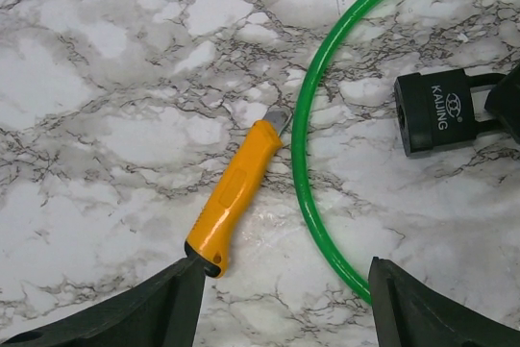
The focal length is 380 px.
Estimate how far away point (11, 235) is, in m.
0.343
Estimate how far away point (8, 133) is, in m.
0.346
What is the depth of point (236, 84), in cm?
31.3
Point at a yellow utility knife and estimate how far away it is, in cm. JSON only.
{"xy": [209, 239], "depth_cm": 28.9}
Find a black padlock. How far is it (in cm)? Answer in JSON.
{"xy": [435, 110], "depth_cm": 26.1}
